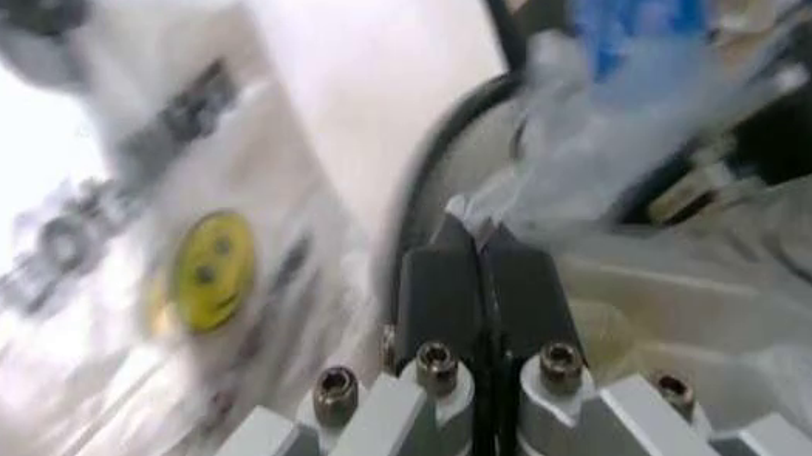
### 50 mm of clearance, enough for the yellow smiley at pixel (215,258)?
Nope

